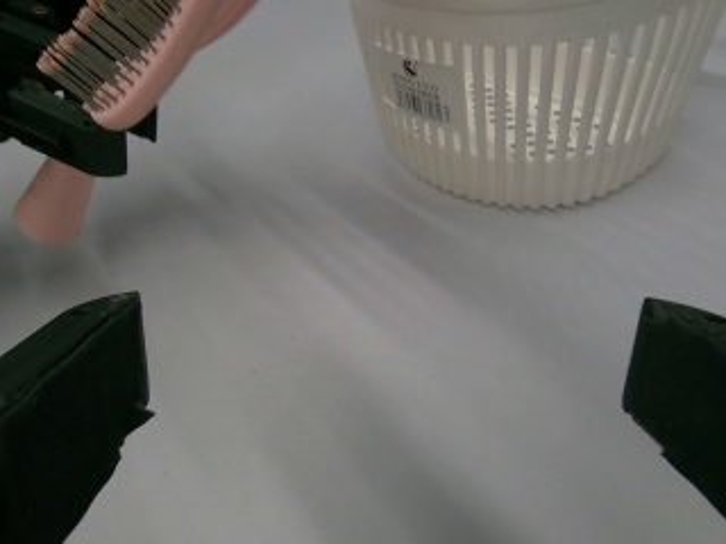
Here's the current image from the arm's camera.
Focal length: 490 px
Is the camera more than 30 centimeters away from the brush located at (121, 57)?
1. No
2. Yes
1
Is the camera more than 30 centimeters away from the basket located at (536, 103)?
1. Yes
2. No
2
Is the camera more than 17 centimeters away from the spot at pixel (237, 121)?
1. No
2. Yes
2
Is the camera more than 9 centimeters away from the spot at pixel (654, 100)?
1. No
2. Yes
2
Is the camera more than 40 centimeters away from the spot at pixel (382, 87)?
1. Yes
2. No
2
